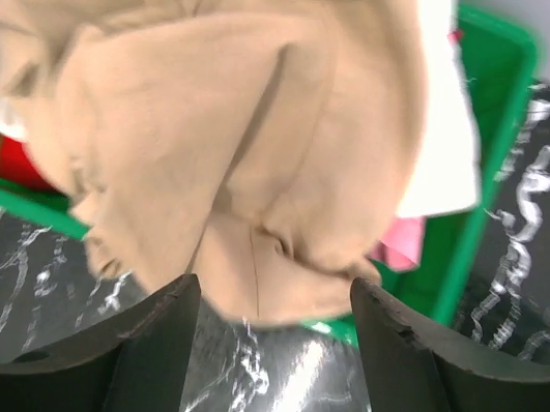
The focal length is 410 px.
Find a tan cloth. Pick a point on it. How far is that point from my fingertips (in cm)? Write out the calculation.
Where the fingertips would meet: pixel (275, 289), depth ≈ 14.9 cm
Tan cloth: pixel (227, 129), depth ≈ 17.2 cm
Forward = object depth - fingertip depth = 17.2 - 14.9 = 2.3 cm
Right of the fingertips ≈ -2.1 cm
Down from the fingertips ≈ -6.5 cm
Straight-line distance = √(forward² + right² + down²) = √(2.3² + (-2.1)² + (-6.5)²) = 7.2 cm
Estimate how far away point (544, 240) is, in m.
0.338
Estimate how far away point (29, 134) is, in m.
0.222
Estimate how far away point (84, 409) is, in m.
0.065
